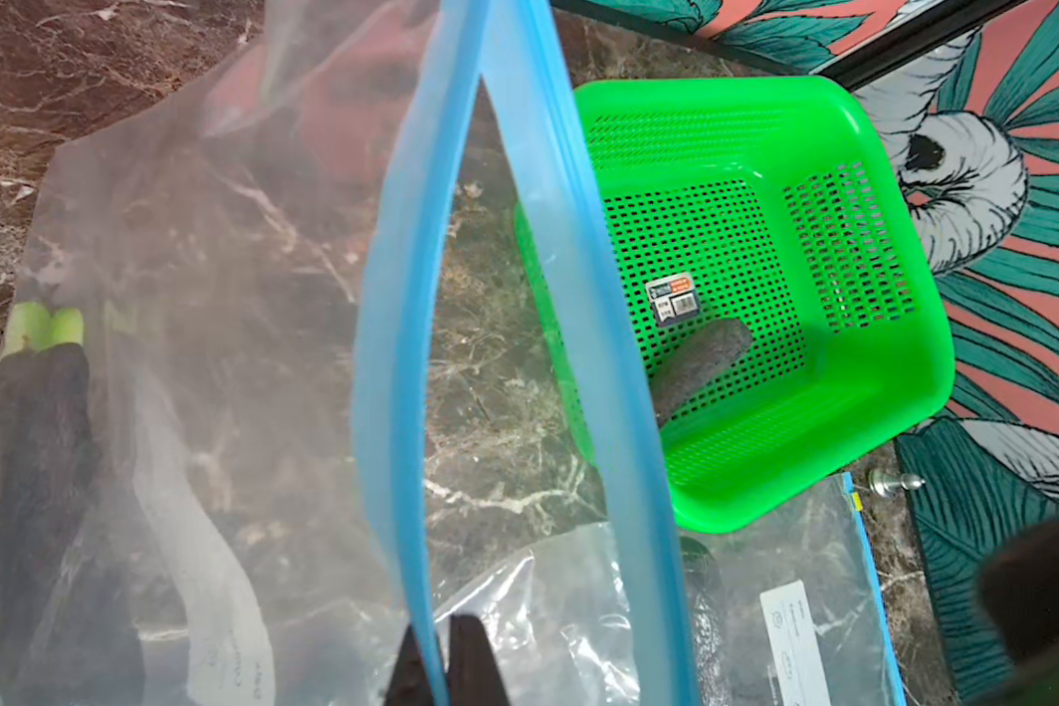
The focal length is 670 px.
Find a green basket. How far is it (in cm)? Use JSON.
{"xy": [744, 176], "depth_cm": 63.1}
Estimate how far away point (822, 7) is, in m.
0.694
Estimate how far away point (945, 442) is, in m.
0.681
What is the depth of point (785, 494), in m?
0.424
